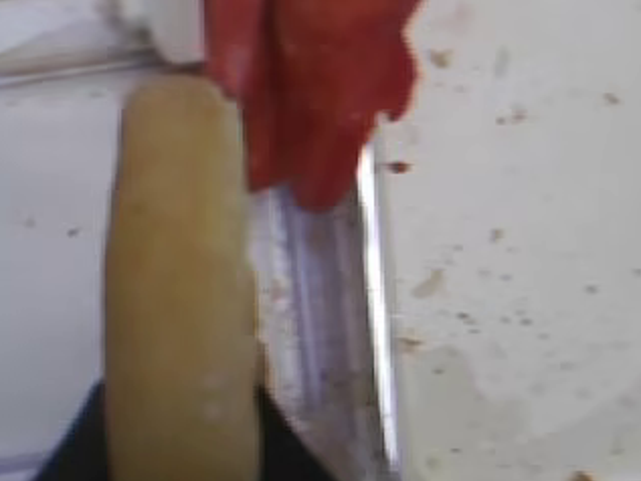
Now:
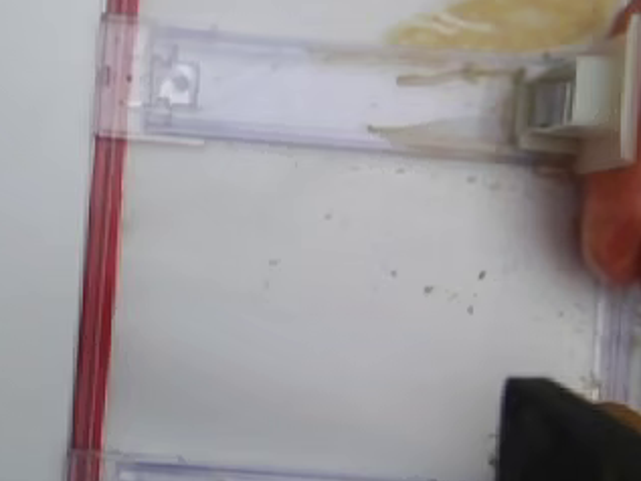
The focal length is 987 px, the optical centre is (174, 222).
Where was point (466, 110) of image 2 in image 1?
[67, 15]
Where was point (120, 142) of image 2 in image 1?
out of view
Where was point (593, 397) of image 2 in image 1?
[283, 314]
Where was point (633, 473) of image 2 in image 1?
on the gripper
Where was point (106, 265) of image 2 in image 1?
out of view
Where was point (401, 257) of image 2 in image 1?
[34, 204]
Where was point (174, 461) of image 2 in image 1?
out of view
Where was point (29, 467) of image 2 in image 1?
out of view
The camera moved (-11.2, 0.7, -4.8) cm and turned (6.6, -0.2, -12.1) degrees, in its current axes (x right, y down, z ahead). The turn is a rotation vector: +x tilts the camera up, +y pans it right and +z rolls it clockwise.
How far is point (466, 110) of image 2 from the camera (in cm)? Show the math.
In image 1: (67, 15)
Lens distortion: small
Without the rotation = (67, 15) rotated by (-6.6, 0.2, 12.1) degrees = (105, 114)
Shift in x = 105 - 466 = -361 px
Pixels from centre = 105 - 174 = -69 px
Depth = (focal length * move right - pixels from centre * move ahead) / shift = (987 * (-11.2) - (-69) * (-4.8)) / (-361) = (-11054.4 - 331.2) / (-361) = -11385.6 / (-361) = 31.5 cm
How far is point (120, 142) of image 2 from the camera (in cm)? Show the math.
In image 1: out of view, so can't triangulate
Depth: about 31.9 cm
